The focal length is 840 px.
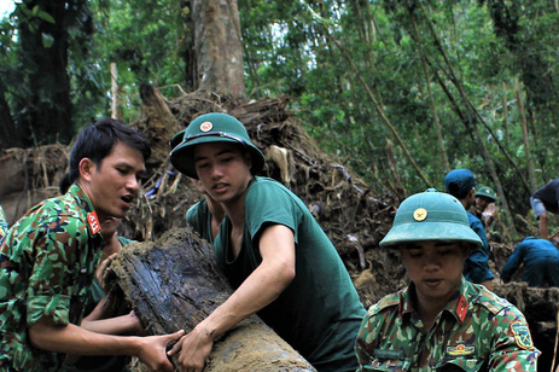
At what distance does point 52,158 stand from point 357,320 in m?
5.83

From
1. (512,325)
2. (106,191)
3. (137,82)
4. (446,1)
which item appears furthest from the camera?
(446,1)

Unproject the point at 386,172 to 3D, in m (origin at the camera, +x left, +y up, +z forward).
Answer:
(-1.96, 0.24, 15.15)

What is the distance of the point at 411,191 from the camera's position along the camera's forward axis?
1457cm

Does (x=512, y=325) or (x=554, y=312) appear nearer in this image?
(x=512, y=325)

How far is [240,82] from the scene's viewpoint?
9024 millimetres

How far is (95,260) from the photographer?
328 centimetres

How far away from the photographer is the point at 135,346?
9.88ft

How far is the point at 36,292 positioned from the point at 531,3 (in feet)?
43.1

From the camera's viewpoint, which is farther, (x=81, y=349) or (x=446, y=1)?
(x=446, y=1)

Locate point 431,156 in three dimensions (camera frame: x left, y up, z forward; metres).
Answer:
(-2.89, 0.56, 15.80)

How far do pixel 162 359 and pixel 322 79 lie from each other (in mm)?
13370

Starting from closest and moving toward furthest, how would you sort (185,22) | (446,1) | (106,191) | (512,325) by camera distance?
1. (512,325)
2. (106,191)
3. (185,22)
4. (446,1)

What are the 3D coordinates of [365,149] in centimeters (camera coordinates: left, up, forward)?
(-157, 66, 1521)

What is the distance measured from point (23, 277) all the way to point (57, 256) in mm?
190

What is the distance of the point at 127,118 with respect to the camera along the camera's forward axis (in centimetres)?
934

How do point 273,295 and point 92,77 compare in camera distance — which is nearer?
point 273,295

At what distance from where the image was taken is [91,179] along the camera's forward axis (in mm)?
3313

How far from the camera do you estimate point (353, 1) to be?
16169mm

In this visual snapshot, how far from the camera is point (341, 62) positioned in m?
16.5

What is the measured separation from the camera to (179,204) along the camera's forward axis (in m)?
7.28

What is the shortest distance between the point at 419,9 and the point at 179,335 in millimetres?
12388

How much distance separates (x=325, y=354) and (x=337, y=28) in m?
14.0
